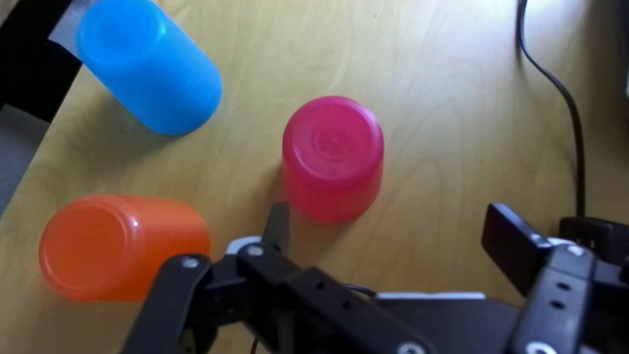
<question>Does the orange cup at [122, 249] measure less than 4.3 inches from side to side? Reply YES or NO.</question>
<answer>YES</answer>
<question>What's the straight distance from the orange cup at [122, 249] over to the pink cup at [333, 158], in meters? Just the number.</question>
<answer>0.121</answer>
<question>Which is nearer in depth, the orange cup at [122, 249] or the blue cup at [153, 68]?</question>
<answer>orange cup</answer>
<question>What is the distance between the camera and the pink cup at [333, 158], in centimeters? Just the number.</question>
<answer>19.4</answer>
